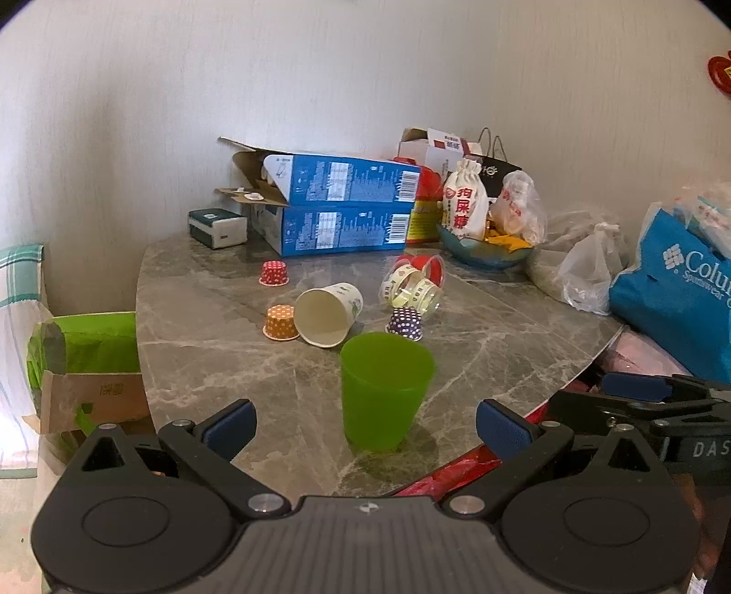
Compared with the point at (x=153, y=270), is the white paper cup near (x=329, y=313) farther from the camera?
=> No.
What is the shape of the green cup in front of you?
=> A tapered cylinder
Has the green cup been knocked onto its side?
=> No, the green cup is upright.
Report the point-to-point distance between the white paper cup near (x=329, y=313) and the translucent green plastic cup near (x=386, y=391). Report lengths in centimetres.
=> They're about 17 centimetres apart.
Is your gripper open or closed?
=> The gripper is open.
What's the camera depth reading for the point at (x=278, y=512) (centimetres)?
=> Depth: 6 centimetres.
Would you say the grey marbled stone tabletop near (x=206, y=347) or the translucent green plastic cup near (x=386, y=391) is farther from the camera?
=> Farther: the grey marbled stone tabletop
